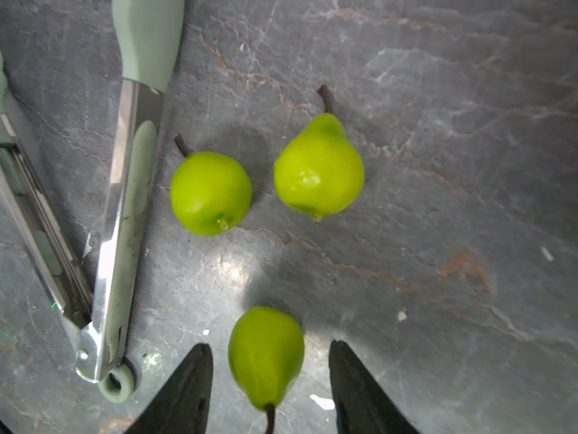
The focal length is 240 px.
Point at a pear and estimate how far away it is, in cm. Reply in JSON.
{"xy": [266, 341], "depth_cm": 9.0}
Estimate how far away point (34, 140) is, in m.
0.136
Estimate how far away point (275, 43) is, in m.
0.099
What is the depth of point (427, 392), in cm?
10.3
